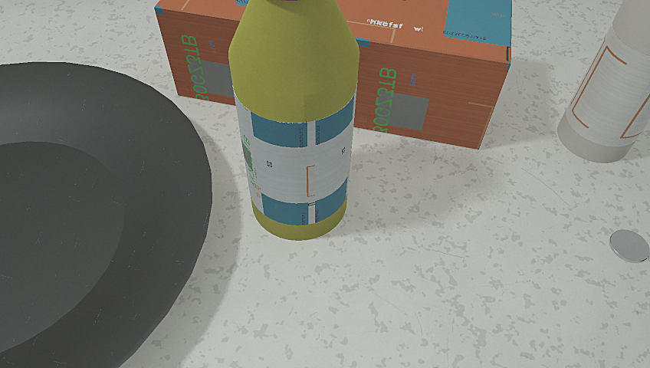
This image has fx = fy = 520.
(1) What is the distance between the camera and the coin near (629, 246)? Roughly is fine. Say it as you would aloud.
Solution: two hundred seventy-six millimetres
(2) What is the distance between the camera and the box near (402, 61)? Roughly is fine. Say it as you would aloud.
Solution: two hundred eighty-two millimetres
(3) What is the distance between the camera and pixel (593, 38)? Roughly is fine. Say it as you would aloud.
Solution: three hundred ninety-four millimetres
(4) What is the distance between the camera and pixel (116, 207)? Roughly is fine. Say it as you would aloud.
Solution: two hundred eighty-four millimetres
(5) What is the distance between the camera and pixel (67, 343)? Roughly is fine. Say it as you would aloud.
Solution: two hundred thirty millimetres
